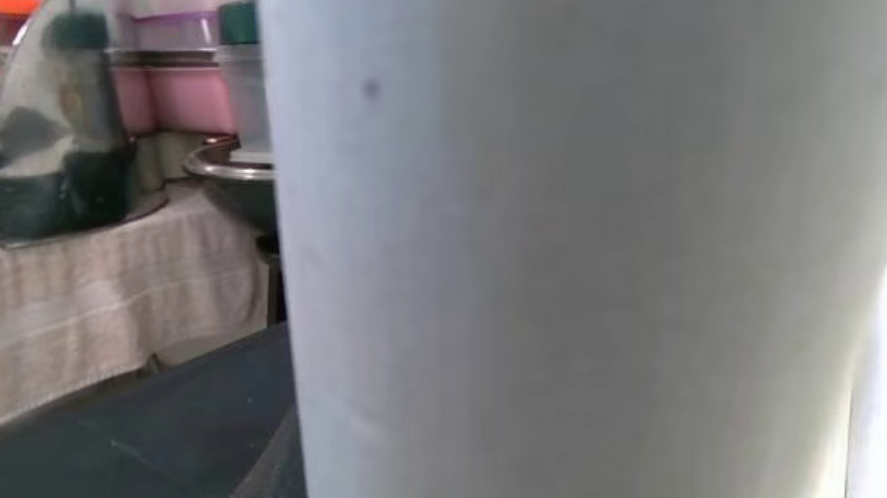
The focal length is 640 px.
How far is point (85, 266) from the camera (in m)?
0.80
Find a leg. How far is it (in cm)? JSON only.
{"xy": [587, 316], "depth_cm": 4.6}
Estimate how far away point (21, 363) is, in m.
0.77
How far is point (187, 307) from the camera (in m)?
0.92
